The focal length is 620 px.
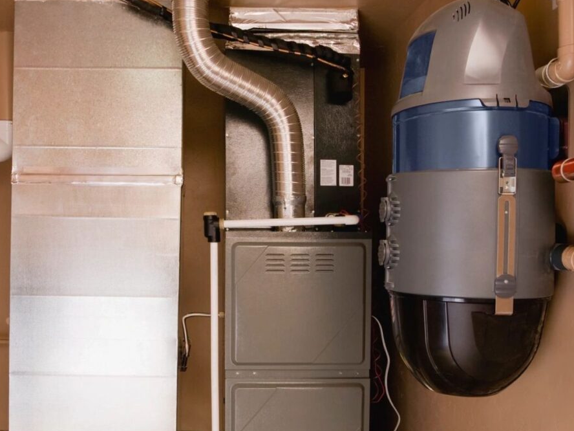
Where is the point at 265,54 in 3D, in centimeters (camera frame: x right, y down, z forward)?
(-10, -70, 279)

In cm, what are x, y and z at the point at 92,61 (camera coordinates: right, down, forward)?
(-83, -66, 264)

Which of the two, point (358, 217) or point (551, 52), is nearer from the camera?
point (551, 52)

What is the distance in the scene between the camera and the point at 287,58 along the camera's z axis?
9.15ft

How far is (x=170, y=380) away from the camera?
102 inches

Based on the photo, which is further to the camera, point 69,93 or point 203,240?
point 203,240

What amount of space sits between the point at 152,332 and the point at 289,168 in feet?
2.96

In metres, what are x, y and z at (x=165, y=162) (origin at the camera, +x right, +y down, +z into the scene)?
(-0.52, -0.23, 2.65)

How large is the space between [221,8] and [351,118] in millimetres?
799

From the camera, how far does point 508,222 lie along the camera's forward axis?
1.49m

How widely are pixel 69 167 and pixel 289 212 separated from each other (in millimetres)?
958

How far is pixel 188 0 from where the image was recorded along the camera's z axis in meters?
2.43

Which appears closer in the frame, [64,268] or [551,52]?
[551,52]

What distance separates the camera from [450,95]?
1547 mm

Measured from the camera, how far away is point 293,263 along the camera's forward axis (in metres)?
2.35

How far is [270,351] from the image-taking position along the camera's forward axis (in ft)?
7.66

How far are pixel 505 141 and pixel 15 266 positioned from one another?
200 centimetres

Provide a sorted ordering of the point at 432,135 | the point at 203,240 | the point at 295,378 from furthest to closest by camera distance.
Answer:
the point at 203,240 > the point at 295,378 > the point at 432,135

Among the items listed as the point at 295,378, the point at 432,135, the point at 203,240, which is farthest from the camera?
the point at 203,240

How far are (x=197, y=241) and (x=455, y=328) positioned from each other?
2.20 metres

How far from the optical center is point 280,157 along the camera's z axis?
2571mm

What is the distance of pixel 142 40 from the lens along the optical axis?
105 inches

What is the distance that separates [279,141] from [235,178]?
0.29m
